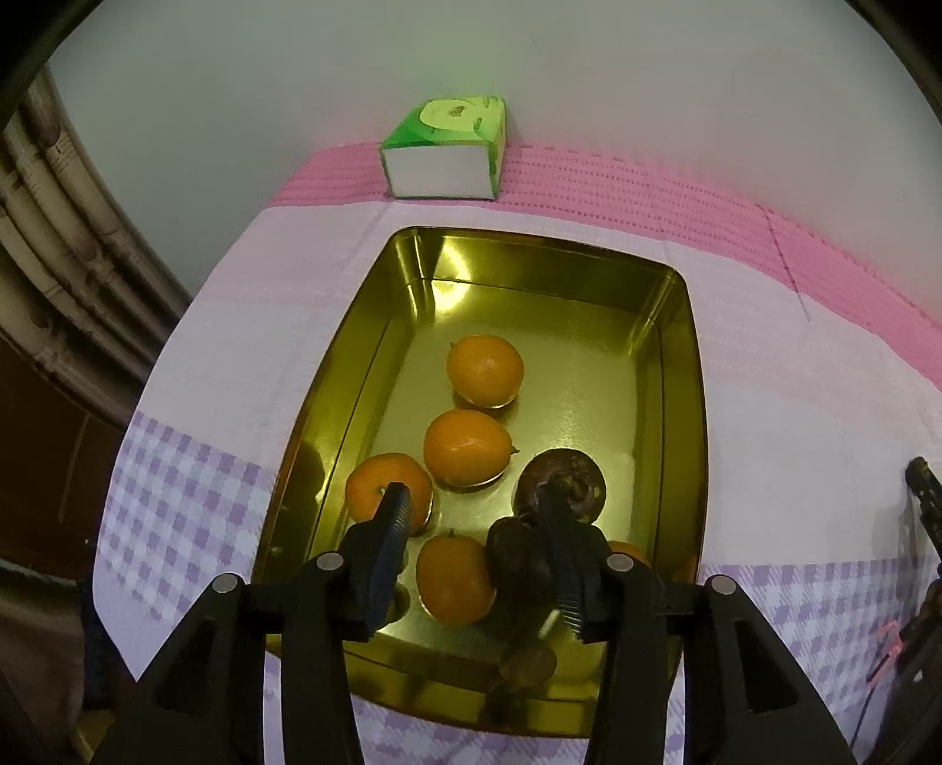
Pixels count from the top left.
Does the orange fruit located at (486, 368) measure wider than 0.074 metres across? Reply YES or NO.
NO

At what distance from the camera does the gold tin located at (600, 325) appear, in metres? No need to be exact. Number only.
0.22

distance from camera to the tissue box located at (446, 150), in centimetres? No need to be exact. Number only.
24

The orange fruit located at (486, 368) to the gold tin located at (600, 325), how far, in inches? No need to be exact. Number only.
4

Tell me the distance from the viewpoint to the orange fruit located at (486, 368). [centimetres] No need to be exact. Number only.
17

